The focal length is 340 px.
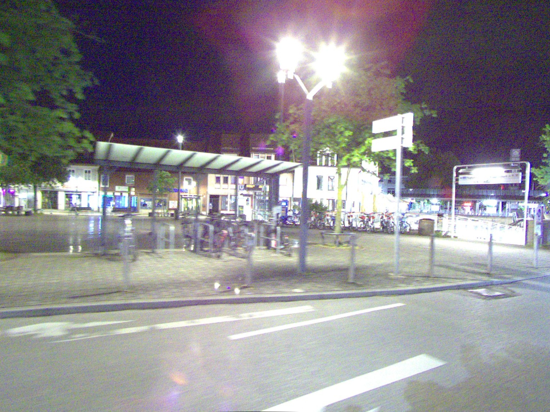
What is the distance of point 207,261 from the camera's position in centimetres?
761

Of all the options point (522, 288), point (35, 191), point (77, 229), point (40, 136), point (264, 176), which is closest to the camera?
point (522, 288)

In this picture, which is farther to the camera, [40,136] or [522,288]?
[40,136]

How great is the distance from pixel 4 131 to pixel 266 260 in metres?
7.16

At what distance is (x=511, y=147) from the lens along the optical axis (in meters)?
79.6

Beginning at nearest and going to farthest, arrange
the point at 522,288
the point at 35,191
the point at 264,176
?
the point at 522,288 < the point at 264,176 < the point at 35,191

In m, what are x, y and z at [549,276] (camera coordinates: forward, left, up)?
(8.04, -6.26, -1.54)

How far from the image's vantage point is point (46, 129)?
303 inches

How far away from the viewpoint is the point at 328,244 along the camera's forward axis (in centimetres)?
1205

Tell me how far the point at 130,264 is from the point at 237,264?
2254 millimetres

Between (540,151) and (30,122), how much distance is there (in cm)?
2164

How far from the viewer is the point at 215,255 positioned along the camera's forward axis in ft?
27.5

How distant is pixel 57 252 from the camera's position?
7.93 meters

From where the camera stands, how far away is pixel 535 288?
265 inches

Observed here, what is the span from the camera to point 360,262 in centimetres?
831

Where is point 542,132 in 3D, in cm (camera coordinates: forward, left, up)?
(1880, -1419, 377)

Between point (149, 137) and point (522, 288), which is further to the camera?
point (149, 137)

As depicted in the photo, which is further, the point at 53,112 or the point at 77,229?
the point at 77,229

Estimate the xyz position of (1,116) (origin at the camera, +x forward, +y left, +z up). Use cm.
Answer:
(773, 648, 203)

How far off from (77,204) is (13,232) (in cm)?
2808

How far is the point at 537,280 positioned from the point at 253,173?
24.0 ft

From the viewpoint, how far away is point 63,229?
14.3 meters

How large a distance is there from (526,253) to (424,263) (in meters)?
5.18
